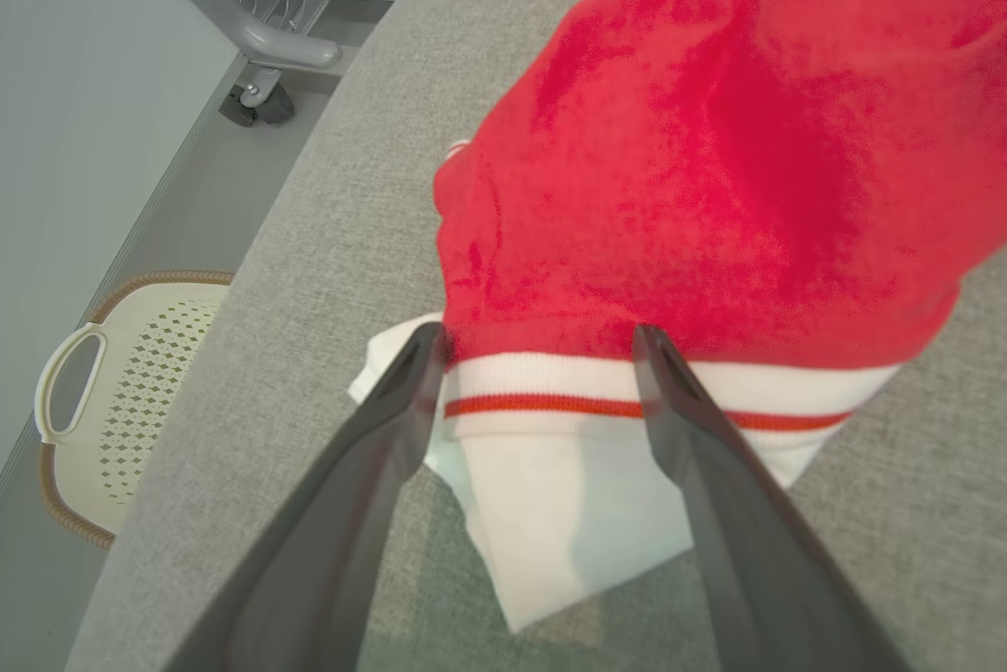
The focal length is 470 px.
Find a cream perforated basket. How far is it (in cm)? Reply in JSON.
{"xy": [145, 367], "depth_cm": 49.5}
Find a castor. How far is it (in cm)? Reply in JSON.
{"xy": [258, 100], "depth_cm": 64.3}
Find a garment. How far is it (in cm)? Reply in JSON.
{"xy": [726, 176], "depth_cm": 10.0}
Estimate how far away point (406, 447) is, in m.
0.079
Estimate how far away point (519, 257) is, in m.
0.109
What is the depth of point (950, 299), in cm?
9.0
